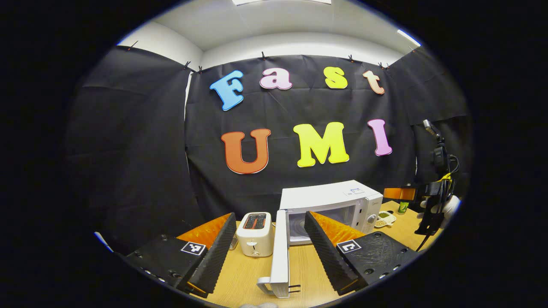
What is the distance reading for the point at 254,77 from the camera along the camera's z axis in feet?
2.657

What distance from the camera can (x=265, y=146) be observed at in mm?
793

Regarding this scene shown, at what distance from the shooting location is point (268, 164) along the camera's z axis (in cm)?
78.6

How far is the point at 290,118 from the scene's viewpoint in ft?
2.633

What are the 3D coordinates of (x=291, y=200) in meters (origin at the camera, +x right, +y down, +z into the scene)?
(0.072, 0.191, 0.487)

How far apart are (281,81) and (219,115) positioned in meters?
0.492

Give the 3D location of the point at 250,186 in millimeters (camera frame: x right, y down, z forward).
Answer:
(-129, 202, 774)

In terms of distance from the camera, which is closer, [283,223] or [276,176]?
[283,223]

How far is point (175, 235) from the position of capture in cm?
52.6

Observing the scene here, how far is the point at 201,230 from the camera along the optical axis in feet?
0.300

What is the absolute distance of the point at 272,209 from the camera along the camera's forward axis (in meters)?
0.760

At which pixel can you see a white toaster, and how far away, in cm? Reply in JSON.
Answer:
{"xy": [255, 233], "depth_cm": 38.9}

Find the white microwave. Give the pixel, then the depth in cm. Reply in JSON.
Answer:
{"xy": [331, 201], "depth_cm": 41.8}

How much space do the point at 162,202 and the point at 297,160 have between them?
2.745ft

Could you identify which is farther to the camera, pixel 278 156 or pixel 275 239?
pixel 278 156

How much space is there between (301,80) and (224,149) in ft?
2.398

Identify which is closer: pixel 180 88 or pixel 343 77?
pixel 180 88

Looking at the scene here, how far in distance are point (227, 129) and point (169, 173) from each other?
0.470 meters

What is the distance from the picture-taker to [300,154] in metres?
0.791
